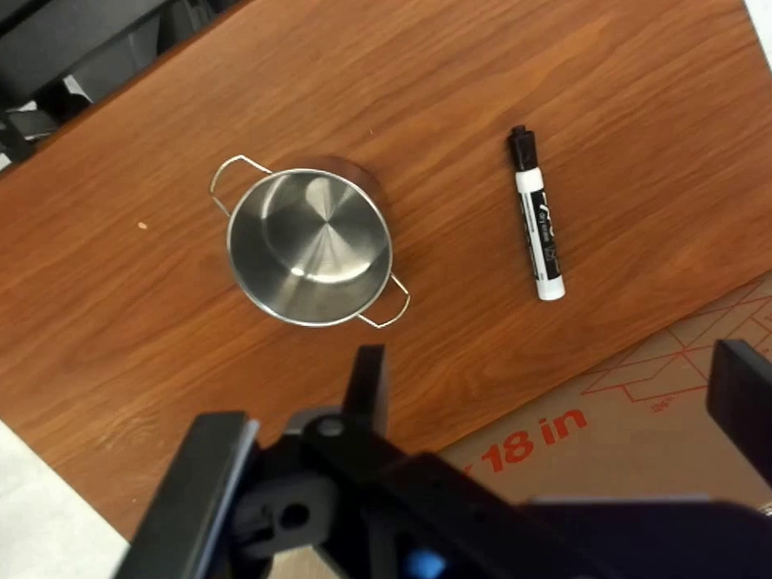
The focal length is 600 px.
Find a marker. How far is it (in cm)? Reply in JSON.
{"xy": [539, 221], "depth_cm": 40.9}
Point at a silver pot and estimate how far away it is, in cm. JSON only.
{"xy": [310, 245], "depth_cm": 41.7}
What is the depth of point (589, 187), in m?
0.411
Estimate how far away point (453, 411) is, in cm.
46.6
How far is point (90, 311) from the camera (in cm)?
42.7
